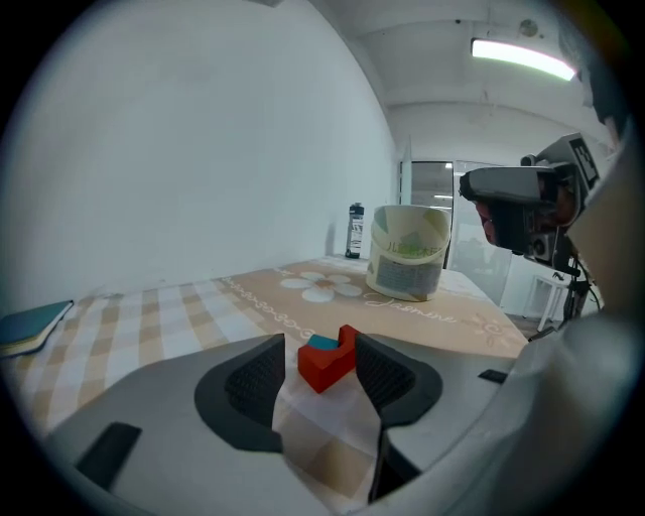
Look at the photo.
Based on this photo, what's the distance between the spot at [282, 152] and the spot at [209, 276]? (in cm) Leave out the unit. 42.0
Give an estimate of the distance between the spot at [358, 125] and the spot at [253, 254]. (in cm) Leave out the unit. 108.7
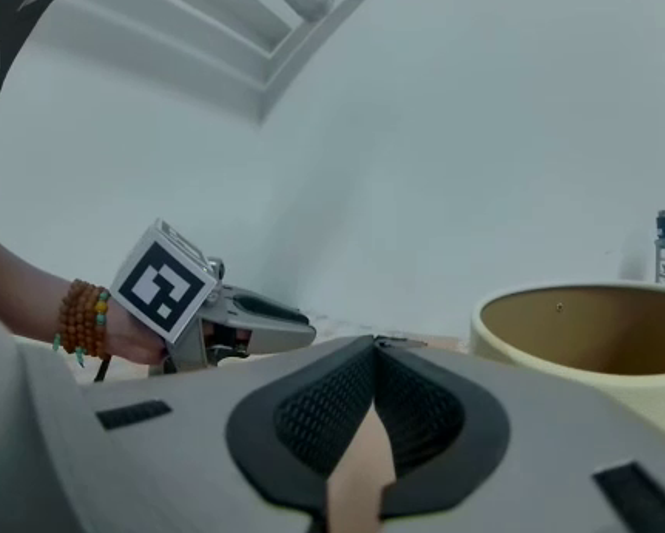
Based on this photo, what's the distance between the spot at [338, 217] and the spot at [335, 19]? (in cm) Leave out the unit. 75.0
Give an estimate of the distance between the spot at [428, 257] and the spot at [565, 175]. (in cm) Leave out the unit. 35.0
